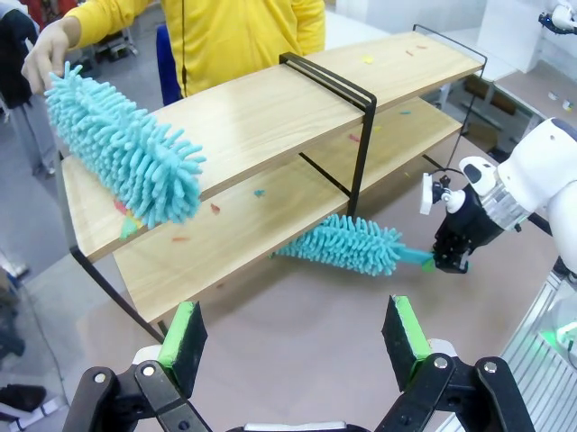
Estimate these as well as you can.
> I'd like the distance from the camera to the surface at column 7, row 266. Report lengths in cm.
It's 140 centimeters away.
> I'd like the distance from the camera to the surface at column 16, row 223. Report lengths in cm.
It's 165 centimeters away.
> I'd like the distance from the camera to the surface at column 529, row 54. Report lengths in cm.
It's 117 centimeters away.
> I'd like the distance from the camera to the surface at column 93, row 68. Report lengths in cm.
It's 287 centimeters away.
> I'd like the distance from the camera to the surface at column 45, row 192. Report lengths in cm.
It's 181 centimeters away.
